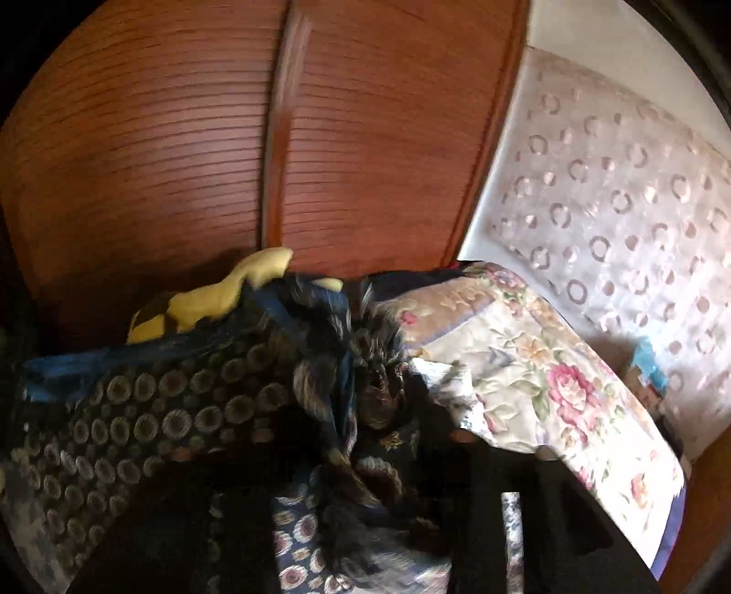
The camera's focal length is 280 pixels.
1. When you look at this photo, can you tell me which of the two, the surface at (437, 315) or the surface at (461, 284), is positioned farther away from the camera that took it?
The surface at (461, 284)
2. Who is nearer to the camera, the surface at (563, 416) or the surface at (387, 252)?
The surface at (563, 416)
3. The surface at (490, 133) closer than the surface at (256, 230)? Write 1 for yes and 0 for no.
0
4. How far into the scene is the surface at (509, 347), counting from the camera?
72.7cm
5. What is the Euclidean distance between the surface at (387, 252) and the surface at (509, 347)?
44.8cm
6. Roughly how far is the surface at (256, 230) from the surface at (490, 133) in the actual scene?
73.2cm
